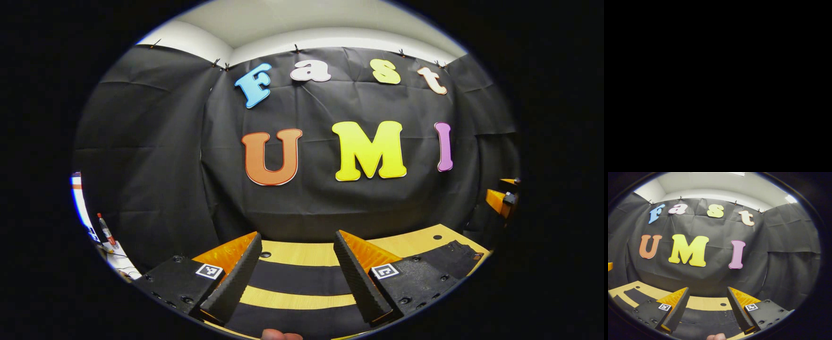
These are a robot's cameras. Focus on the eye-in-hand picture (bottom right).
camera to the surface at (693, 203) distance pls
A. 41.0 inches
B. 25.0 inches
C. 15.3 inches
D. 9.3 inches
B. 25.0 inches

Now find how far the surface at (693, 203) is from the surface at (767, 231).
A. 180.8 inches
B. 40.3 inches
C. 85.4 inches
B. 40.3 inches

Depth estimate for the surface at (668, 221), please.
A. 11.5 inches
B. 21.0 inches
B. 21.0 inches

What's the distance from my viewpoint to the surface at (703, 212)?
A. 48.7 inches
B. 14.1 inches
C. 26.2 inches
C. 26.2 inches

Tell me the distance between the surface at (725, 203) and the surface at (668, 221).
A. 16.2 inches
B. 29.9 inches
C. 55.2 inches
B. 29.9 inches

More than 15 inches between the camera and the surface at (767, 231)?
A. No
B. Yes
B. Yes

